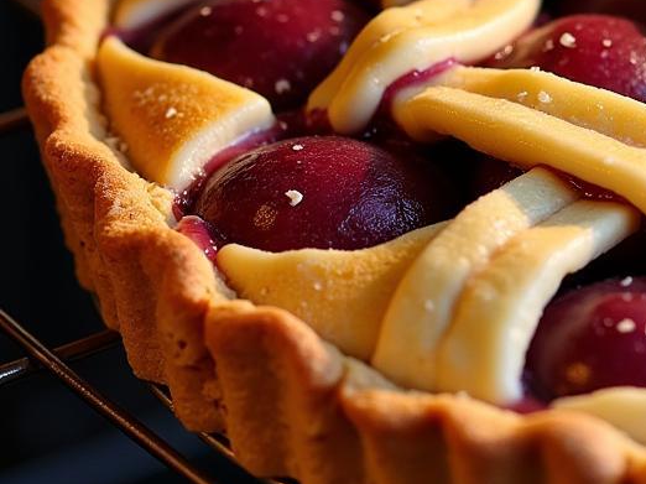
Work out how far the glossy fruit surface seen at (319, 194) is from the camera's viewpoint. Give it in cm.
~49.6 centimetres

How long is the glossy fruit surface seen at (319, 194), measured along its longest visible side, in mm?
~39 millimetres

